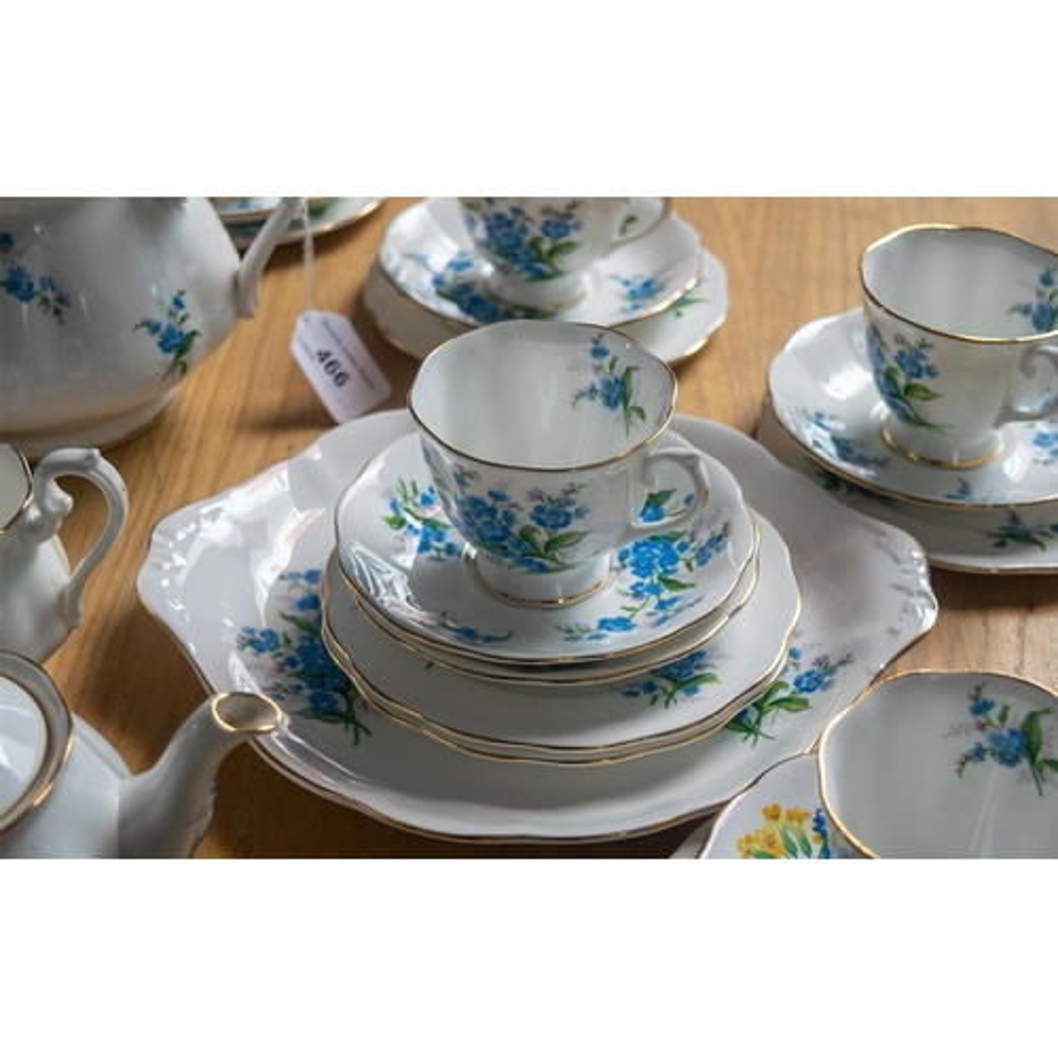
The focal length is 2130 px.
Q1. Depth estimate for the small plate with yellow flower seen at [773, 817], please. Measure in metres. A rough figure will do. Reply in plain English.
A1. That's 0.60 meters.

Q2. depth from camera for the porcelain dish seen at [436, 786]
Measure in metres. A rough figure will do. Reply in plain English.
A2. Close to 0.65 meters.

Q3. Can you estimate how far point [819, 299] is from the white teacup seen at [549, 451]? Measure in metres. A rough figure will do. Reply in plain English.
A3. My estimate is 0.21 meters.

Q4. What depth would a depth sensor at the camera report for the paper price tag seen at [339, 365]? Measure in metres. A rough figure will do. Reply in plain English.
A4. Close to 0.83 meters.

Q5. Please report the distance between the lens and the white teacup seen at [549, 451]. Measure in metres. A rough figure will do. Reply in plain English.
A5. It's 0.74 meters away.

